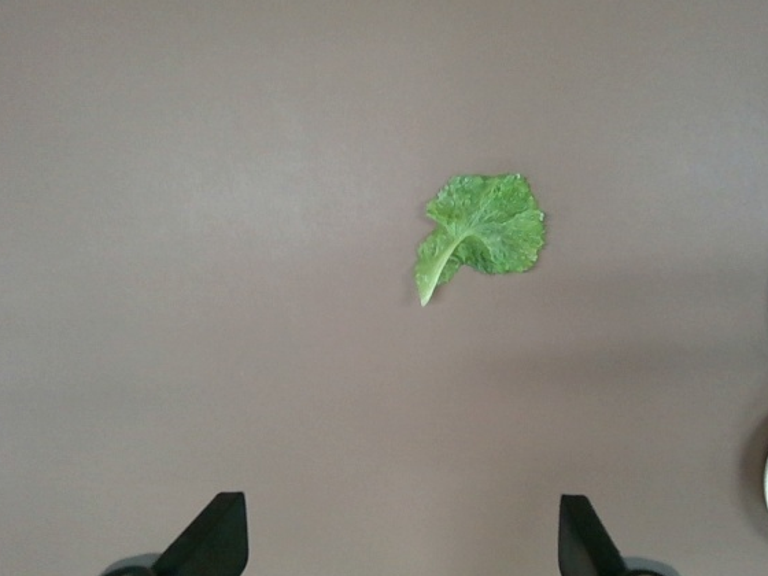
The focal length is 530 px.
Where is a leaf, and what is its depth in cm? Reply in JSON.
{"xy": [488, 216], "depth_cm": 58.2}
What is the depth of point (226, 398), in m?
0.640
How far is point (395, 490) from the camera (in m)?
0.653
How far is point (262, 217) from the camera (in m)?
0.601
